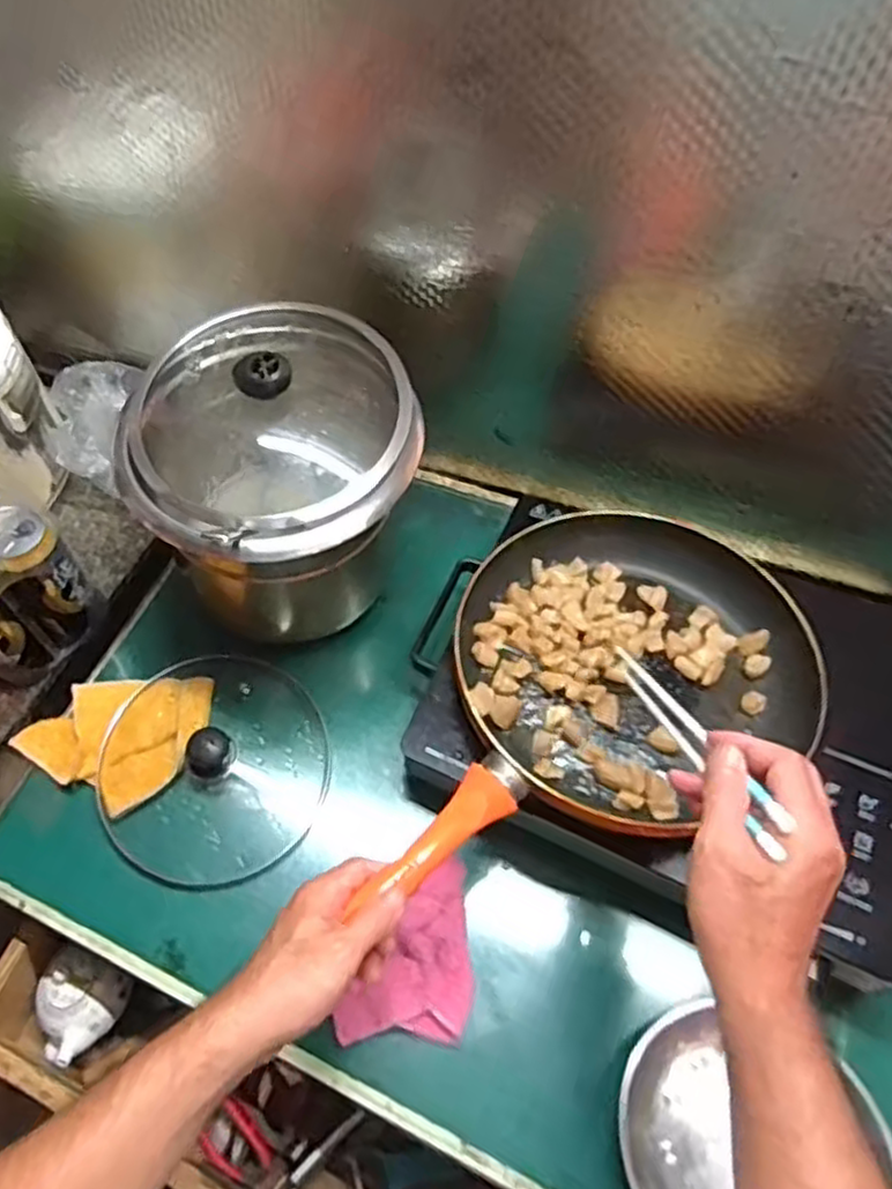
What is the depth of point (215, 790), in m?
0.686
